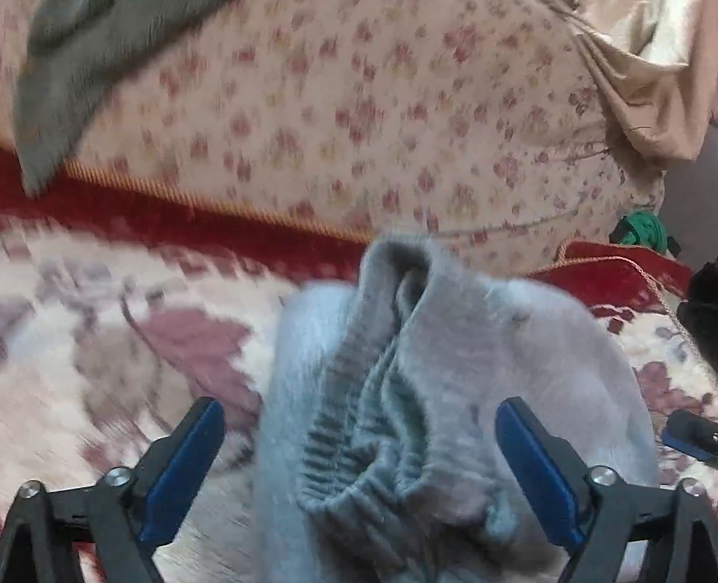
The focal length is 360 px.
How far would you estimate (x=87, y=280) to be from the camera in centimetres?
25.9

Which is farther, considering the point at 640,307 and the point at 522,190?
the point at 522,190

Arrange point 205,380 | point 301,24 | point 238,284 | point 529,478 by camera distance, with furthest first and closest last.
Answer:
1. point 301,24
2. point 238,284
3. point 205,380
4. point 529,478

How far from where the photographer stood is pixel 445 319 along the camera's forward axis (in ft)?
0.429

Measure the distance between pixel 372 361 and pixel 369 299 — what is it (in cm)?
2.6

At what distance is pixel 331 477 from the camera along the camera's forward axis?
0.107m

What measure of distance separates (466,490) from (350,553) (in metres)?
0.046

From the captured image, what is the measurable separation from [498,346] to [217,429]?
11.2cm

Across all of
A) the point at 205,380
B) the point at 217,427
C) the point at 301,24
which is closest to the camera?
the point at 217,427

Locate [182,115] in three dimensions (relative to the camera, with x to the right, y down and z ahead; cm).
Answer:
(-22.9, -23.0, 38.7)

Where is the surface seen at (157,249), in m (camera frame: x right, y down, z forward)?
(-0.219, -0.046, 0.345)

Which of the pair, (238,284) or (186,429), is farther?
(238,284)

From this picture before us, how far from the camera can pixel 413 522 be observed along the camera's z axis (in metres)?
0.087

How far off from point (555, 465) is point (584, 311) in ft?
0.414

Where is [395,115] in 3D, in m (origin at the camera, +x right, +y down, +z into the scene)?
(0.050, -0.247, 0.461)

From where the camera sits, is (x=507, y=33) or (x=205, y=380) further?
(x=507, y=33)

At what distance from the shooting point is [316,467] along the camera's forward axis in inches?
4.34

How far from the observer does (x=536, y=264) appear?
549mm

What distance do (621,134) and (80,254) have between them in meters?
0.917

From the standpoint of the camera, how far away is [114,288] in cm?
26.6

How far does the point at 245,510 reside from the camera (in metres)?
0.167

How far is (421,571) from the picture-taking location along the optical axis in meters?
0.085

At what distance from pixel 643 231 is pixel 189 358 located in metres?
0.816
